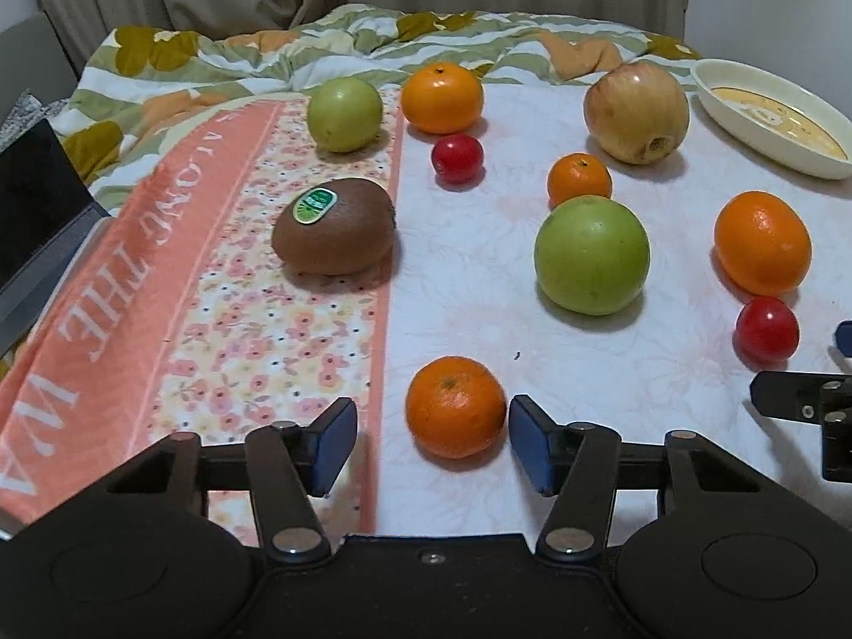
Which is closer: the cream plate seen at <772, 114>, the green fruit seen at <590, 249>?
The green fruit.
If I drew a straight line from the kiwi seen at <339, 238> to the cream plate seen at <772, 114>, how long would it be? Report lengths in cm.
44.6 centimeters.
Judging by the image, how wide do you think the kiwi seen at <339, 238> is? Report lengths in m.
0.059 meters.
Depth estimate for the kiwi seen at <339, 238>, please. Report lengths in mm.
206 millimeters.
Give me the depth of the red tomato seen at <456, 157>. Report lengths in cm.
26.6 centimeters.
